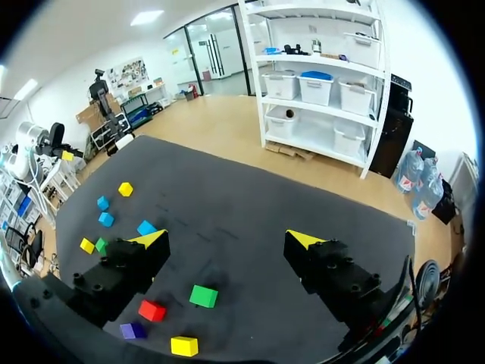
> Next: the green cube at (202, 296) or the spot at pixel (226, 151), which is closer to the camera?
green cube at (202, 296)
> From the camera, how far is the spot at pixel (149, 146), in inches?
24.5
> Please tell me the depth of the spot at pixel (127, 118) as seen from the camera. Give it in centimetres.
278.1
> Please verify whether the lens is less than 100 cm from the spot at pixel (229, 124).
No.
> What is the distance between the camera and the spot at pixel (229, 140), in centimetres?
192.8
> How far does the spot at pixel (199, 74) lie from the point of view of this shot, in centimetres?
344.2
